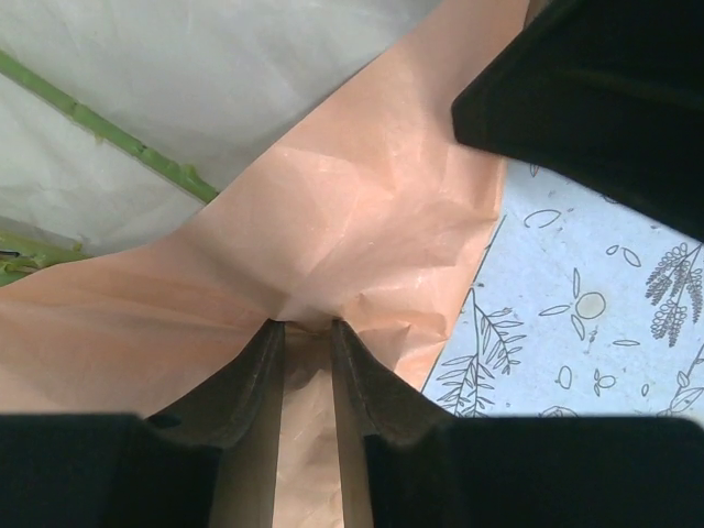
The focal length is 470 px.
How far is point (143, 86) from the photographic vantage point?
13.0 centimetres

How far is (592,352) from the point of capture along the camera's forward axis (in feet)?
0.522

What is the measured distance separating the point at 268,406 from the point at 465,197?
0.083 metres

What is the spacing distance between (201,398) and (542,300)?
113 millimetres

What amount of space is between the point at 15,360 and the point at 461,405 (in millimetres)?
146

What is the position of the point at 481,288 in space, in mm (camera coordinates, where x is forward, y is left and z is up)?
(152, -40, -8)

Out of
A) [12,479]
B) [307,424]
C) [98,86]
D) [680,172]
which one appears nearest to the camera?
[12,479]

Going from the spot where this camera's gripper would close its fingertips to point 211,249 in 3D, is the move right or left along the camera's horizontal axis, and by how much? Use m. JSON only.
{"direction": "left", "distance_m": 0.027}

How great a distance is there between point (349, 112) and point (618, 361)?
11.9 cm

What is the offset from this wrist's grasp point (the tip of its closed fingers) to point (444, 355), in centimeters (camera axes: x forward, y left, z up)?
(0.8, -4.3, -1.0)

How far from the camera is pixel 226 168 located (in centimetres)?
13.7

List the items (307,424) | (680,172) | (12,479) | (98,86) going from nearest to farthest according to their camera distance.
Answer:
(12,479) < (680,172) < (98,86) < (307,424)

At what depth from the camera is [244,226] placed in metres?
0.132

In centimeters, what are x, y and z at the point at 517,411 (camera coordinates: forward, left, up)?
(16.3, -5.6, -5.0)

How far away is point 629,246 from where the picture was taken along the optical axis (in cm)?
15.1

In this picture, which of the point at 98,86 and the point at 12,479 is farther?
the point at 98,86

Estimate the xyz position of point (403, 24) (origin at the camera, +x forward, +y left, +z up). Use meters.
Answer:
(0.131, -0.014, 0.066)

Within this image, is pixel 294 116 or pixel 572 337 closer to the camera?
pixel 294 116

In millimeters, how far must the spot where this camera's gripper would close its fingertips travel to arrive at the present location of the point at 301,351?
8

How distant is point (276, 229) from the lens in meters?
0.132

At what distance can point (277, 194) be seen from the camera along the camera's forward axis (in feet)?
0.432

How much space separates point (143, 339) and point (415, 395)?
96 millimetres

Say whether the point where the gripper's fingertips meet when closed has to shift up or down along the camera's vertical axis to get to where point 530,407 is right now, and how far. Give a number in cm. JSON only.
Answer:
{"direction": "down", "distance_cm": 2.8}

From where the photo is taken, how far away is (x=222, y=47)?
0.129 metres

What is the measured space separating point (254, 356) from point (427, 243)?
63 mm

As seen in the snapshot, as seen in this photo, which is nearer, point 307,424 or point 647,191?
point 647,191

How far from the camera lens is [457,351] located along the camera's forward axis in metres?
0.156
